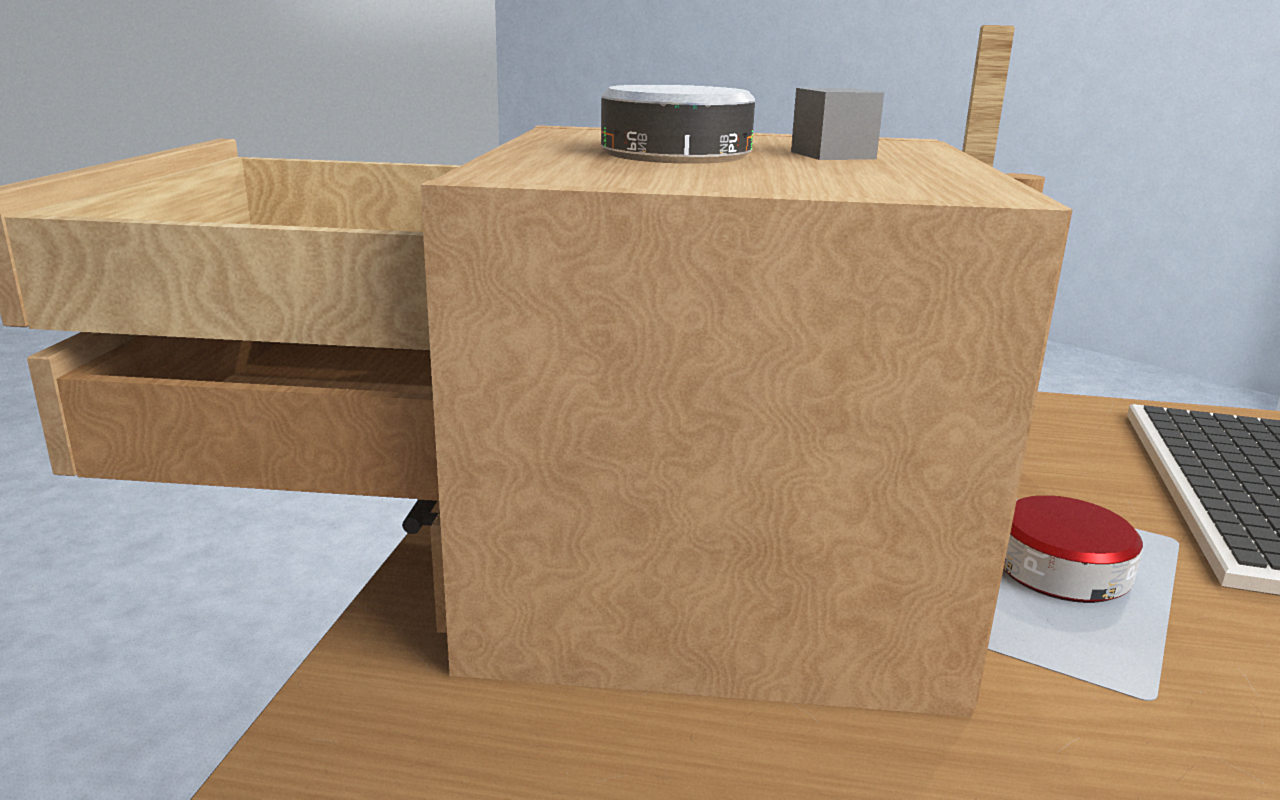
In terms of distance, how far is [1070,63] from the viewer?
3359 mm

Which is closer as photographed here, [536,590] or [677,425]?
[677,425]

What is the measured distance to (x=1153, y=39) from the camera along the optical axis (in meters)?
3.15

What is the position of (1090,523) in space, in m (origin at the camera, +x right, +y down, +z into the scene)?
(0.290, 0.080, 0.608)

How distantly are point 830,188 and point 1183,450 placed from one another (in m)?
0.51

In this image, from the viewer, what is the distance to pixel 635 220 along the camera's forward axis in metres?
0.41

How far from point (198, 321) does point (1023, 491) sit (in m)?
0.59

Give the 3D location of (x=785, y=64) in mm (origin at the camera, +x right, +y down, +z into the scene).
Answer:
(650, -1499, 4213)

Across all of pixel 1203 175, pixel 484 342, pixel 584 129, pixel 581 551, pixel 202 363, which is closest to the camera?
pixel 484 342

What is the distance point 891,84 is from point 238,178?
3655 millimetres

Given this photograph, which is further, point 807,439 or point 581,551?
point 581,551

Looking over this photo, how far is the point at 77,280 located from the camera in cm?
46.2

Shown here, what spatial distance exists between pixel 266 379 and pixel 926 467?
0.44 m

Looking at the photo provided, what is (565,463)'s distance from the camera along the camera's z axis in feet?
1.48

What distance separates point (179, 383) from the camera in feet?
1.58

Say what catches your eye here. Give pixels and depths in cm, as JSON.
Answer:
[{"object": "can", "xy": [677, 123], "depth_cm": 48.6}]

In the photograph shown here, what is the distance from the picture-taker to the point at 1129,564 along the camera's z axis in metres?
0.58

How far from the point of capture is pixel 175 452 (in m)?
0.49
